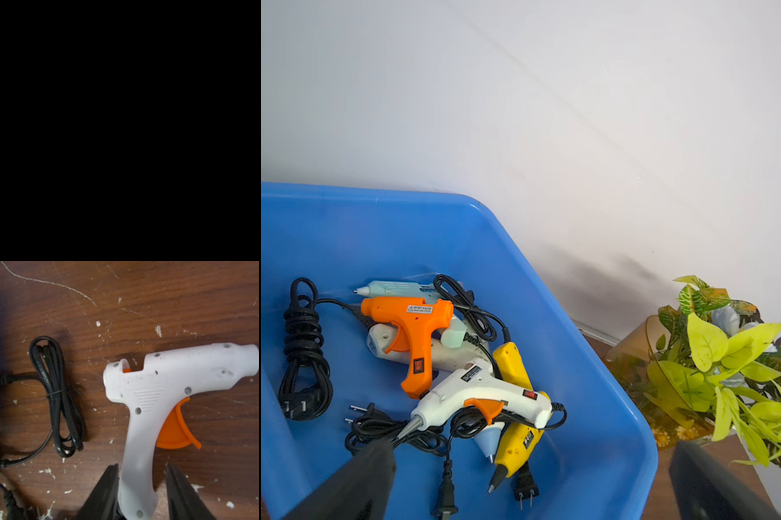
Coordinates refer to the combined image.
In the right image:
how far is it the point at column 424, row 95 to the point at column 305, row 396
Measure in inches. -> 12.2 in.
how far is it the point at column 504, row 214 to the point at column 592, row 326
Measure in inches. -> 13.0 in.
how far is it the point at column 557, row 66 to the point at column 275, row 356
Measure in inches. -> 15.8 in.
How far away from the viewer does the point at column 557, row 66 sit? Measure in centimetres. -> 33.6 cm.
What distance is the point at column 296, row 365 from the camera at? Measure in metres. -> 0.262 m.
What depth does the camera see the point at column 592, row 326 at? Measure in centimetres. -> 63.4 cm.
